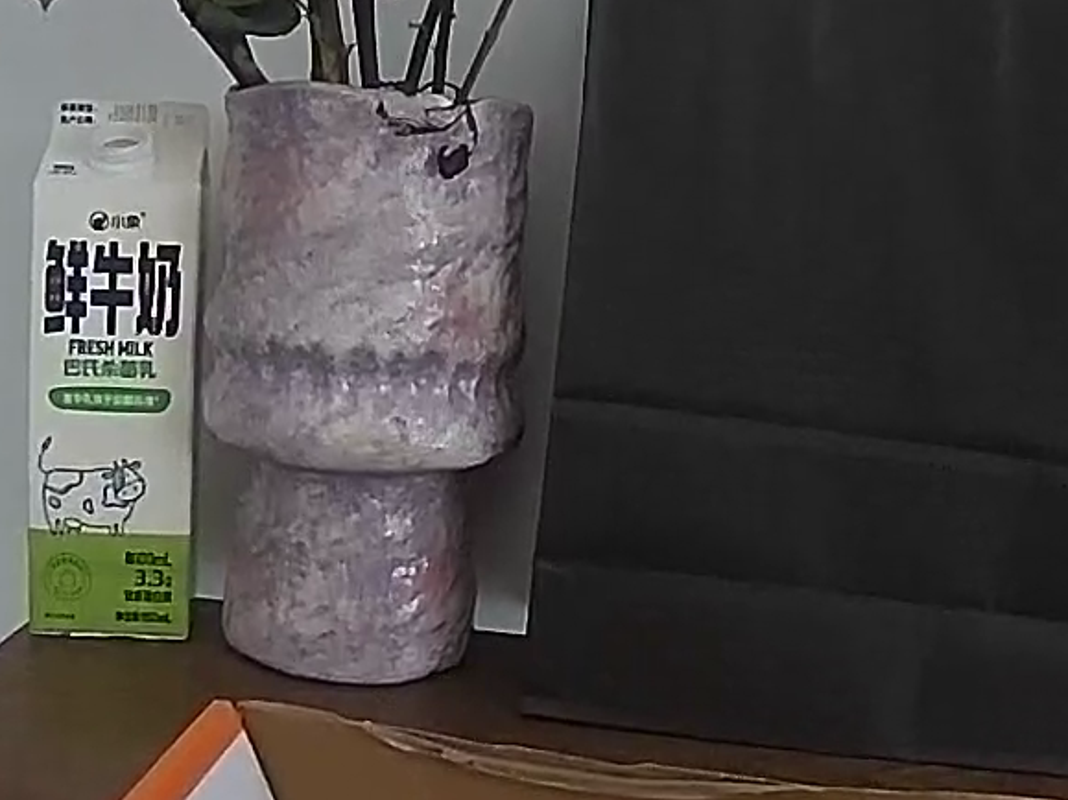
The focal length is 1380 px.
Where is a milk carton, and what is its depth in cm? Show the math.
Pixel: (113, 360)
Endpoints: (106, 632), (123, 105)
Span in the image = √((123 - 106)² + (632 - 105)²) = 527 px
True span ≈ 23.0 cm
Depth = focal length · true span / span in the image = 1380 · 23.0 / 527 = 60.2 cm
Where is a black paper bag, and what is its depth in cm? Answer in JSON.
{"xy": [891, 225], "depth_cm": 49.2}
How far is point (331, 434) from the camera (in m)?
0.529
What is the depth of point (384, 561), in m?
0.562
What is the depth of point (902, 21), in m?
0.478
